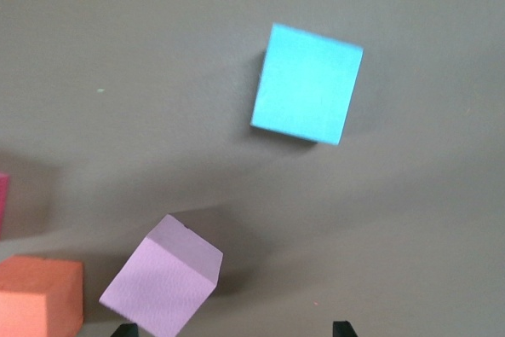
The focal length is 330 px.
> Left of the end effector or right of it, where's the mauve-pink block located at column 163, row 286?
Going by the photo, left.
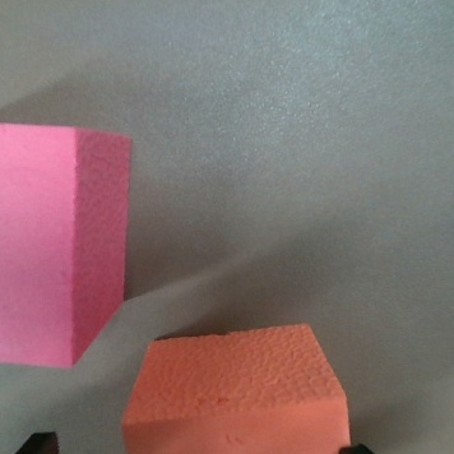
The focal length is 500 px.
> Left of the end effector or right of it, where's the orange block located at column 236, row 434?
Going by the photo, right.
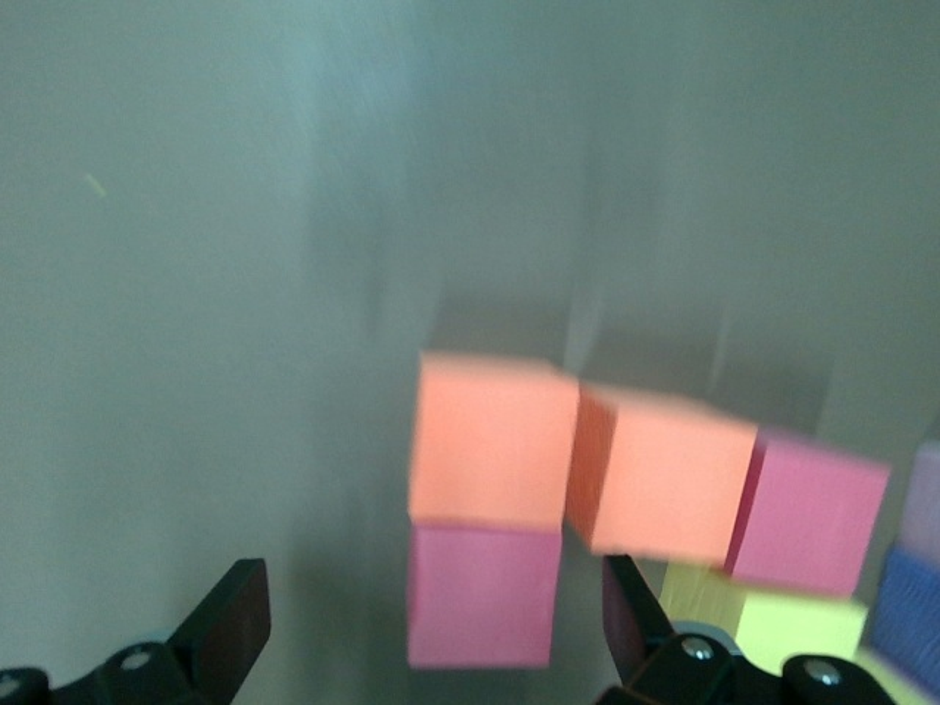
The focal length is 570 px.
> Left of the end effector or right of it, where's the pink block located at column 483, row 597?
Going by the photo, right.
